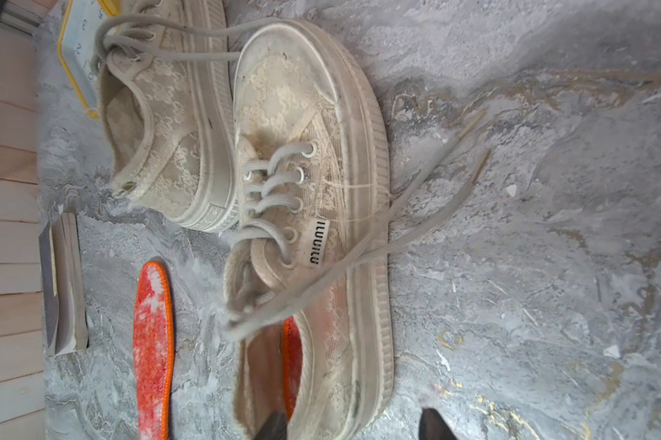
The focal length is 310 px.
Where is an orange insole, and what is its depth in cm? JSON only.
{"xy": [154, 311], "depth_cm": 33.2}
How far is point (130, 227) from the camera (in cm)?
37.5
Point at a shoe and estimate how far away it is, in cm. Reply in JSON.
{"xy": [319, 122], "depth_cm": 17.8}
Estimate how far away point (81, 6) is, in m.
0.35
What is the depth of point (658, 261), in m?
0.14
